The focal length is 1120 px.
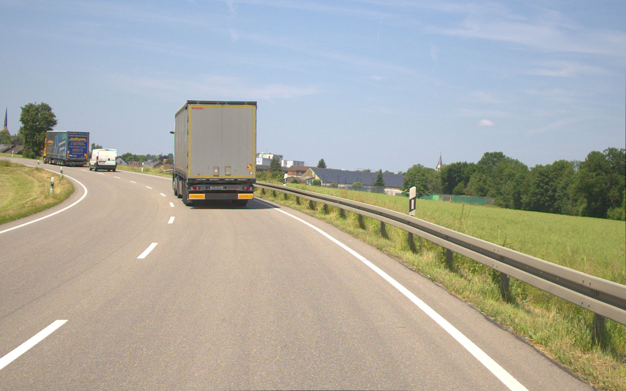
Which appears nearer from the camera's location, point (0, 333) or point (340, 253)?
point (0, 333)

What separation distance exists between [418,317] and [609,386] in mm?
3936

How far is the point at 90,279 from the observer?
51.4 feet

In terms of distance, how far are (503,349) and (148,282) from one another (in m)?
6.75

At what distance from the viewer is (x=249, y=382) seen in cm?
814

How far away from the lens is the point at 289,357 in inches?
366

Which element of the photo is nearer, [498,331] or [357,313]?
[498,331]

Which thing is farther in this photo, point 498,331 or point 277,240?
point 277,240

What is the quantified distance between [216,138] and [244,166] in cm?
143

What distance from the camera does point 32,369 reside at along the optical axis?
8646mm

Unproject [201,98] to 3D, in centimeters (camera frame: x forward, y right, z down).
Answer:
(4003, -390, -331)

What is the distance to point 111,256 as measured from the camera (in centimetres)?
1959

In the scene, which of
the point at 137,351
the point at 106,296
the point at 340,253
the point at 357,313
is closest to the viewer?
the point at 137,351

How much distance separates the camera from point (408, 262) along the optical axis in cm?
1849

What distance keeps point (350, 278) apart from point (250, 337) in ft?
19.0

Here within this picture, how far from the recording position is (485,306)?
13.1m

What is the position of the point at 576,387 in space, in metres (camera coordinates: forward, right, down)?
(8.00, 1.90, 1.39)

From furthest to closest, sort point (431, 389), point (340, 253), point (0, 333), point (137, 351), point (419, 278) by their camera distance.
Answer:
point (340, 253) → point (419, 278) → point (0, 333) → point (137, 351) → point (431, 389)

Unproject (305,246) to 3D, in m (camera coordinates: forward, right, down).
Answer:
(22.35, -0.11, 1.09)

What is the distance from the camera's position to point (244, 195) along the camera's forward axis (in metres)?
40.5

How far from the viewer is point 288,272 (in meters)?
16.9

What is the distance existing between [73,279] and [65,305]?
3.05 m

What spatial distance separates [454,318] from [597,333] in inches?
85.1
